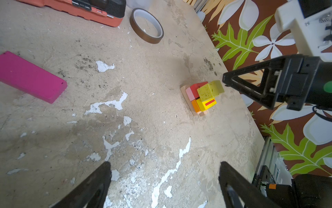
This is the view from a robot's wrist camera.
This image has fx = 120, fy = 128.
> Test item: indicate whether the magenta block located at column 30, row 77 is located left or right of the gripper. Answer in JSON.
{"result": "left"}
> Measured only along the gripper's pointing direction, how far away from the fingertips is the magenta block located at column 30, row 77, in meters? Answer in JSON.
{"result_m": 0.071}
